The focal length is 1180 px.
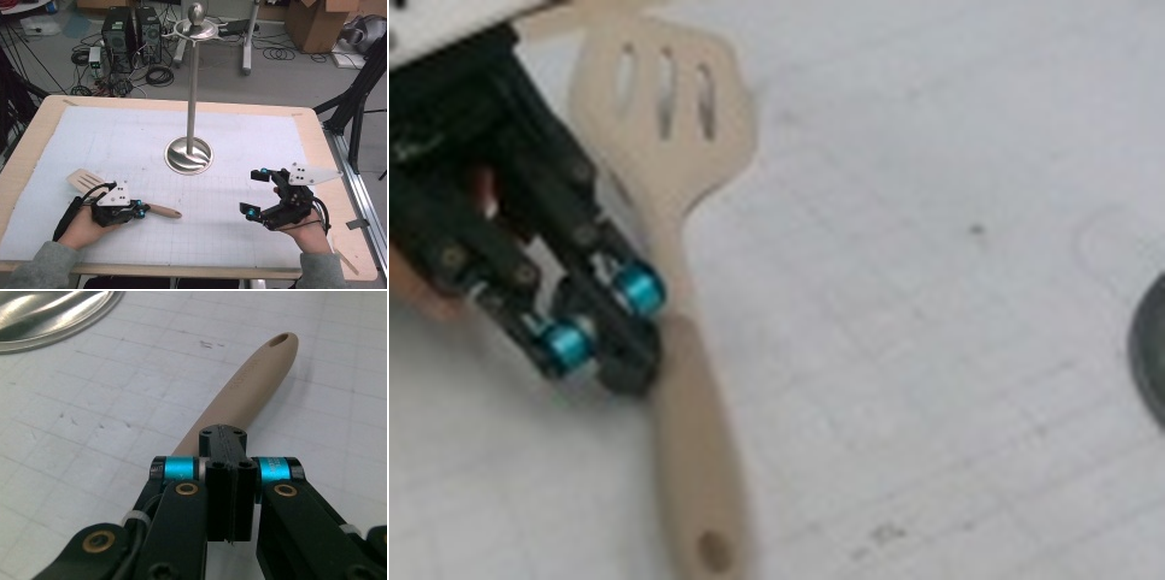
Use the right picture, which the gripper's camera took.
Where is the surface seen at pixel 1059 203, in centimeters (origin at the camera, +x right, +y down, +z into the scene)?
(10.1, -3.1, 42.8)

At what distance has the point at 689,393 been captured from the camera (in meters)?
0.34

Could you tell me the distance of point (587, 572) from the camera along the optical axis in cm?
31.1

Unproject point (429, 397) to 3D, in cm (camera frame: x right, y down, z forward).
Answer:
(-11.4, 3.6, 38.4)

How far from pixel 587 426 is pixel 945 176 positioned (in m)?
0.18

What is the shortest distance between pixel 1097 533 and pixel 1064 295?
102 millimetres

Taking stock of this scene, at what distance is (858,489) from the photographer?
0.32 meters

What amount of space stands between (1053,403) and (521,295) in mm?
157

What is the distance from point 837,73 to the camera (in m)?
0.55

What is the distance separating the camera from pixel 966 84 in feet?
1.70

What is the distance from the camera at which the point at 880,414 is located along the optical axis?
0.35 meters

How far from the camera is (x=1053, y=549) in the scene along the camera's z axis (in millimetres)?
297

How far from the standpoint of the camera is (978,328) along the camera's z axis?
1.231ft

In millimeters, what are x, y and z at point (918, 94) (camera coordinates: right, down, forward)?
(61, -85, 517)

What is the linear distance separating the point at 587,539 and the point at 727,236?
6.06 inches

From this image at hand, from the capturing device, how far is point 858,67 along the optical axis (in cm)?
55.0
